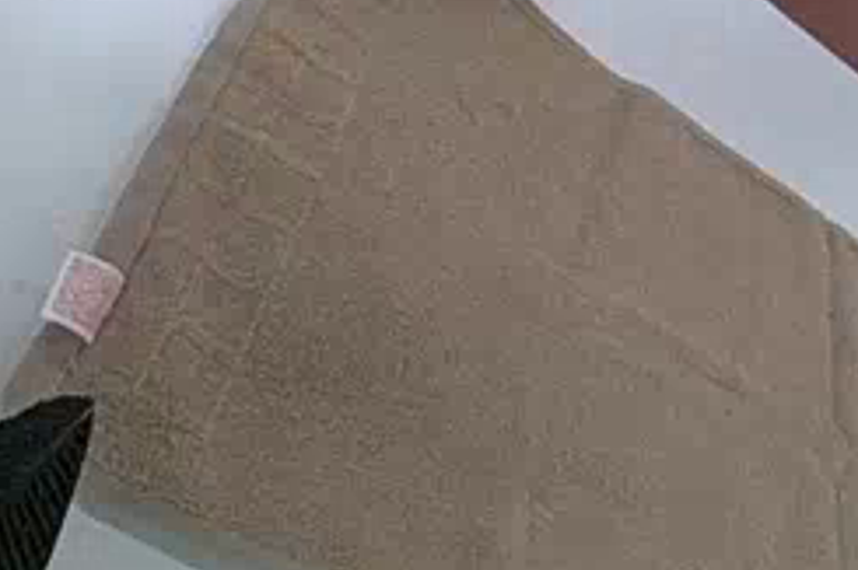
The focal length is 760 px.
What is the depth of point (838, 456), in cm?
43.3
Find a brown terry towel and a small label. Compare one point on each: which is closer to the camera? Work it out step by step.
Brown terry towel: at (502, 368), depth ≈ 34.7 cm
Small label: at (89, 281), depth ≈ 27.6 cm
Comparison: 27.6 < 34.7
Answer: small label
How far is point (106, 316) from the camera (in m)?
0.273
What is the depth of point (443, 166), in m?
0.379
